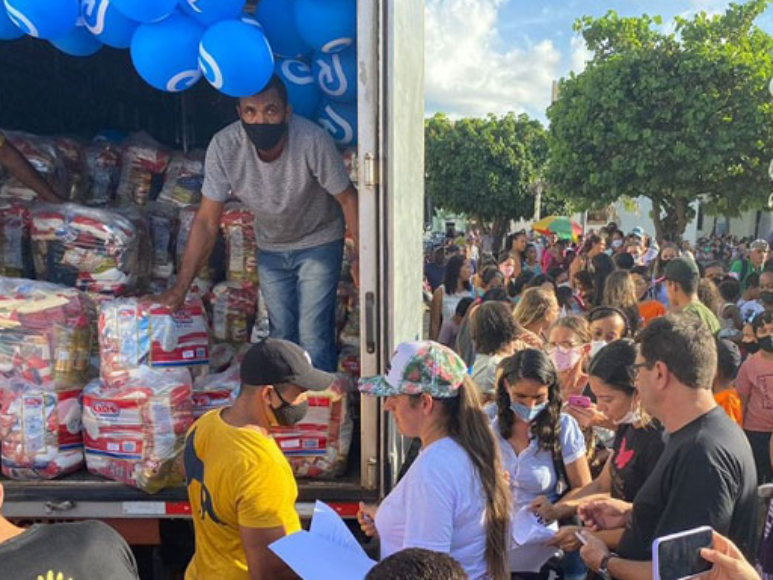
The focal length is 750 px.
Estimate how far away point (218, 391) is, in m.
3.752
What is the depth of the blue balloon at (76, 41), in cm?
371.3
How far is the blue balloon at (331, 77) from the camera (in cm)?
386.1
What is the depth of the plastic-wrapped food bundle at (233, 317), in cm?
431.6
